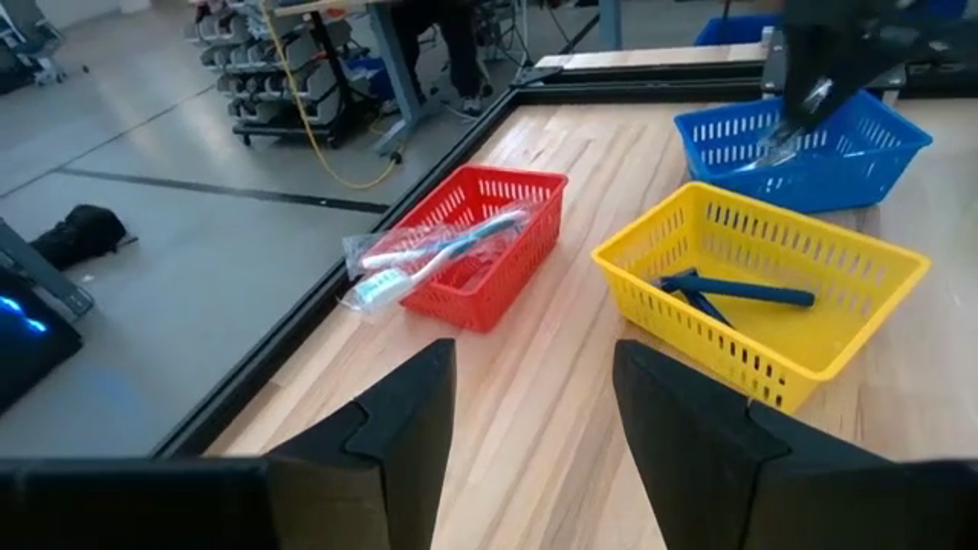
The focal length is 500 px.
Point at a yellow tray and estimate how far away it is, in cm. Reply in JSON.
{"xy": [714, 231], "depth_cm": 36.5}
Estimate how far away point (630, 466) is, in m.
0.27
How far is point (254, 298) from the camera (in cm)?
195.5
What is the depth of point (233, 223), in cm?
247.6
